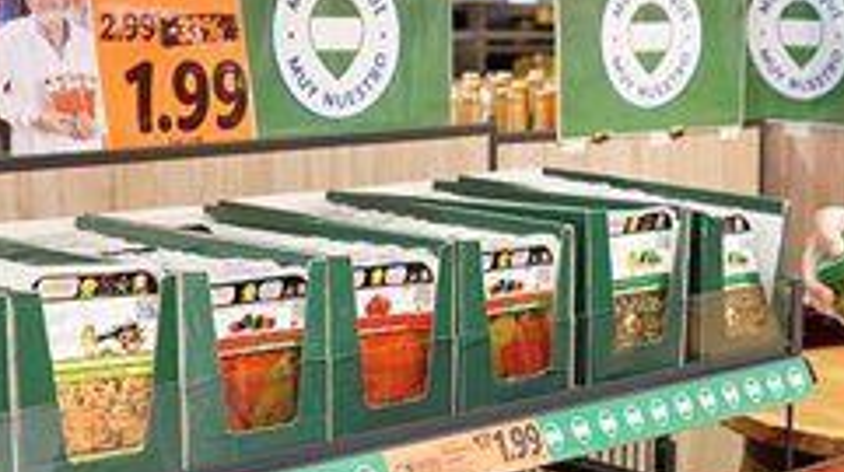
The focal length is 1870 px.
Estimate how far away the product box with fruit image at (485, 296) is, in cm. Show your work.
Edge pixels: (214, 212), (575, 281)
Actual size ~ 38.9 cm
Apparent size = sqrt((575 - 214)**2 + (281 - 212)**2) = 368 px
Depth = focal length * actual size / apparent size = 1870 * 38.9 / 368 = 197.7 cm
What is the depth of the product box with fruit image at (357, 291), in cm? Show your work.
Edge pixels: (96, 220), (452, 274)
Actual size ~ 35.8 cm
Apparent size = sqrt((452 - 96)**2 + (274 - 220)**2) = 360 px
Depth = focal length * actual size / apparent size = 1870 * 35.8 / 360 = 186.0 cm
